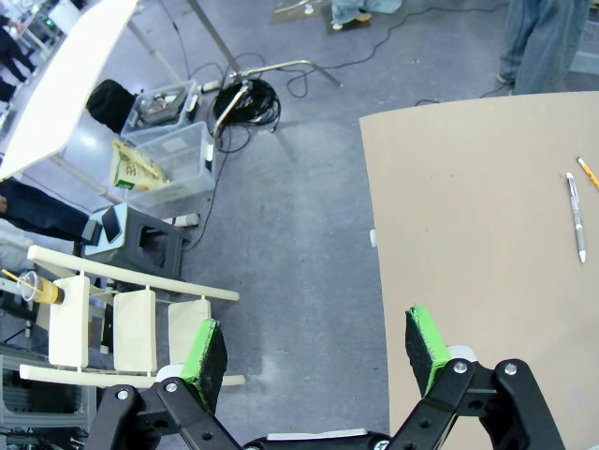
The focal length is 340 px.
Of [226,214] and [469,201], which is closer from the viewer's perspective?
[469,201]

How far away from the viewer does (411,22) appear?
1.70 metres

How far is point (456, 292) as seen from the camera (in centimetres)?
42.7

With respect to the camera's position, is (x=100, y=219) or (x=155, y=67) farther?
(x=155, y=67)

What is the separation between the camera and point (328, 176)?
1.54 metres

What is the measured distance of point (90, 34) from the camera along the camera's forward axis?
3.800 ft

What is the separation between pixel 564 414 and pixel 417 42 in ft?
6.29

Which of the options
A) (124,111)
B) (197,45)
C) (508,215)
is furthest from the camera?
(197,45)

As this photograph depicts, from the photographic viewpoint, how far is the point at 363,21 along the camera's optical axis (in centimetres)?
178.5

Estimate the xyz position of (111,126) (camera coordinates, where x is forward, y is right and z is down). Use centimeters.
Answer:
(205.7, -139.5, -82.6)

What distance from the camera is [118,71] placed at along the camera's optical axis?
2545 millimetres

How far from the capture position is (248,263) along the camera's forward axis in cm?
153.5

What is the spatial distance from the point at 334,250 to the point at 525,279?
1.05m

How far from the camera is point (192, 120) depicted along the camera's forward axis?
75.39 inches

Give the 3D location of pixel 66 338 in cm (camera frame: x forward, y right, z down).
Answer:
(92.1, -81.8, 33.3)

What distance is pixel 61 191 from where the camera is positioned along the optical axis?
2.27m

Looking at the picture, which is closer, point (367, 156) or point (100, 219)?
point (367, 156)

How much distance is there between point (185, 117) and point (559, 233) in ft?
6.37

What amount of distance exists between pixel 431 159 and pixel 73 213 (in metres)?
2.03

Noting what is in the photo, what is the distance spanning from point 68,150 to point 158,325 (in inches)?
78.06

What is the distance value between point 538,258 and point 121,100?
8.136ft

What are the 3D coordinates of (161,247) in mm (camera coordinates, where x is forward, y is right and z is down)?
(1702, -776, 31)

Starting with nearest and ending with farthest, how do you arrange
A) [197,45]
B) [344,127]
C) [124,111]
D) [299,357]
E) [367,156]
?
[367,156], [299,357], [344,127], [124,111], [197,45]
